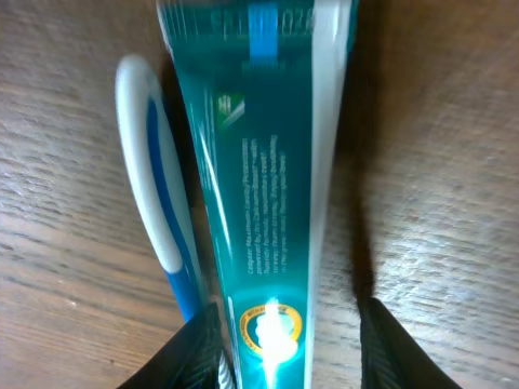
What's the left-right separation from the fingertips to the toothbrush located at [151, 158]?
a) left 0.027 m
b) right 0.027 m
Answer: a)
